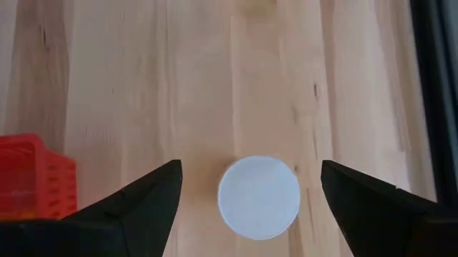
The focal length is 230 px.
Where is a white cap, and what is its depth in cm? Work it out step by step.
Location: (260, 190)
Endpoints: (217, 197), (300, 197)
Span in pixels = 300 − 217 = 83 px
True span ≈ 4.4 cm
Depth = focal length × true span / span in pixels = 230 × 4.4 / 83 = 12.2 cm
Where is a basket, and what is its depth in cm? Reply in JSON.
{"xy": [37, 171], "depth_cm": 12.7}
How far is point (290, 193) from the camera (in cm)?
12.5
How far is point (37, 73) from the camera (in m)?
0.187
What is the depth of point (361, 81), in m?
0.218
